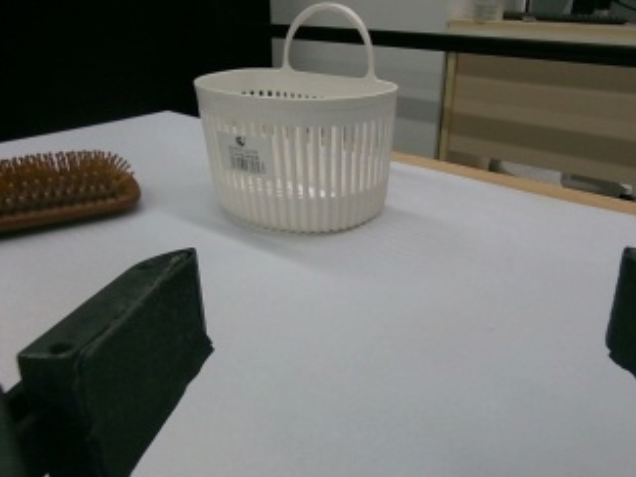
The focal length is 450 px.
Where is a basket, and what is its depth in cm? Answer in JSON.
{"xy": [293, 154], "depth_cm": 30.2}
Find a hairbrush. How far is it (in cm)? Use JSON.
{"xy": [35, 193], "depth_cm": 32.6}
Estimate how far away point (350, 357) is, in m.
0.219
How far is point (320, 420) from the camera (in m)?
0.185
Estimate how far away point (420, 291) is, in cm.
27.1
